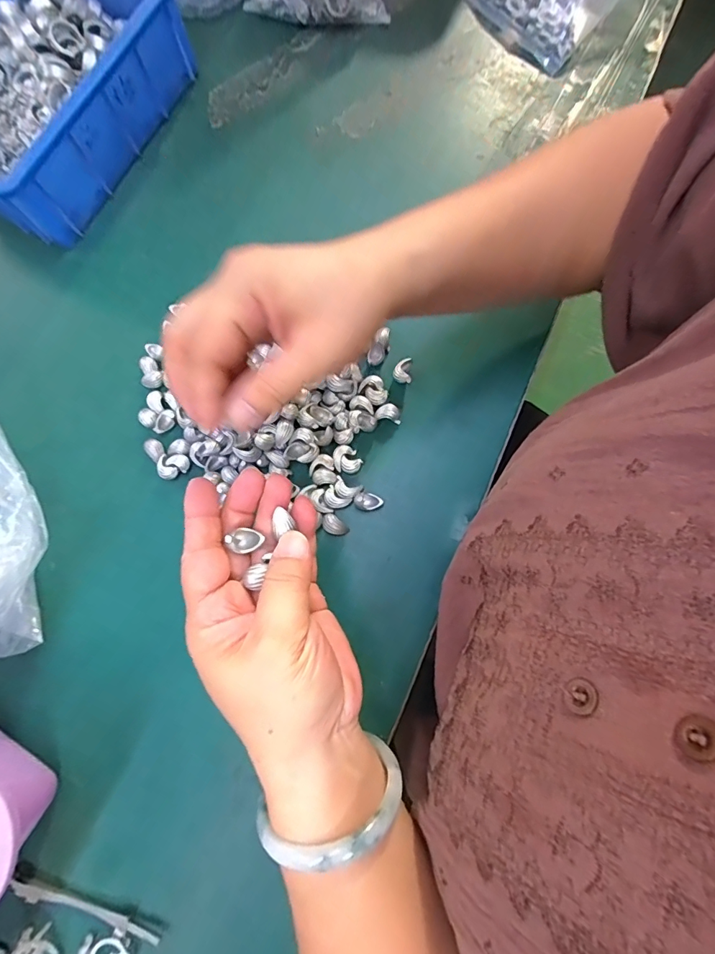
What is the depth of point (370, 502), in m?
0.31
